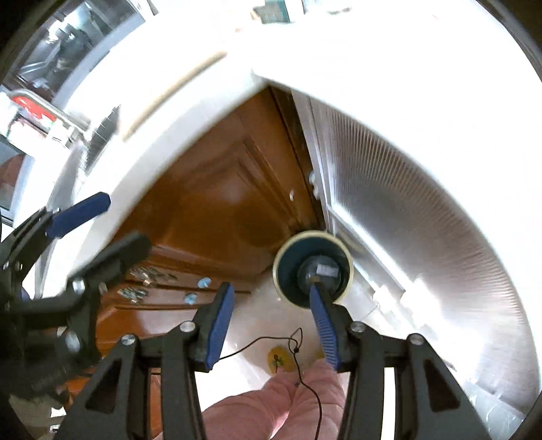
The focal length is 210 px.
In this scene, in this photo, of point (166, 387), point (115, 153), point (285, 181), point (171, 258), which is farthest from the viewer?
point (285, 181)

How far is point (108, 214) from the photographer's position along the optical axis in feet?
0.548

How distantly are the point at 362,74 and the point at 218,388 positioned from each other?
114.3 cm

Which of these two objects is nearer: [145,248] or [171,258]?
[145,248]

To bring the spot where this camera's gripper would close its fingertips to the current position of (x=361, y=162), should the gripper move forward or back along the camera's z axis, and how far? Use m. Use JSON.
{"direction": "forward", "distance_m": 0.074}

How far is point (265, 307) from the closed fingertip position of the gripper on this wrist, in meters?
0.742

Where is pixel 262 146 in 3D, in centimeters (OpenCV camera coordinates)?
(-1.3, -12.0, 27.5)

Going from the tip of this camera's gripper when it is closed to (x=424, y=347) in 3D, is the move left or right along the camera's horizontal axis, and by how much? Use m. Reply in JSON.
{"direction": "right", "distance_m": 0.059}

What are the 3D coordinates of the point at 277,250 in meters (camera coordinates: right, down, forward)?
(0.018, 0.057, 0.645)

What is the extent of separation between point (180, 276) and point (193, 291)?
105 mm

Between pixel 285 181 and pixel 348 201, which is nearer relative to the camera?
pixel 348 201

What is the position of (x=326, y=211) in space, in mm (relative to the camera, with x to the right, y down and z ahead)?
(122, -46, 458)

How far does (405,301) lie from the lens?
0.325m

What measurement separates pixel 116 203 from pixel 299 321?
0.758 meters

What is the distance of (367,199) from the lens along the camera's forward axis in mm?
262

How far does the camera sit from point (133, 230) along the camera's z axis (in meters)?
0.217

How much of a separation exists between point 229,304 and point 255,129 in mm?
218

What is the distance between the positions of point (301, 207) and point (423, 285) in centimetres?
33.6

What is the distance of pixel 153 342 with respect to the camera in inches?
2.59

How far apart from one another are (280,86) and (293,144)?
17.2cm

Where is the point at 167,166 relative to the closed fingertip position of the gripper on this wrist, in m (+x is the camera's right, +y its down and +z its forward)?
(-0.109, -0.105, 0.058)

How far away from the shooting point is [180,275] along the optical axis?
37.7 cm

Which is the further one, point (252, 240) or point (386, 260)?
point (252, 240)

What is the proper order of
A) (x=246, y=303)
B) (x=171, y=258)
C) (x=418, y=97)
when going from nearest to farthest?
1. (x=418, y=97)
2. (x=171, y=258)
3. (x=246, y=303)

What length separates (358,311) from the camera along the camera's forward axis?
2.357ft

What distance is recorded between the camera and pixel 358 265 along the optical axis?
64.2 centimetres

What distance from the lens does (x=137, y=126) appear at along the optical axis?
0.530 ft
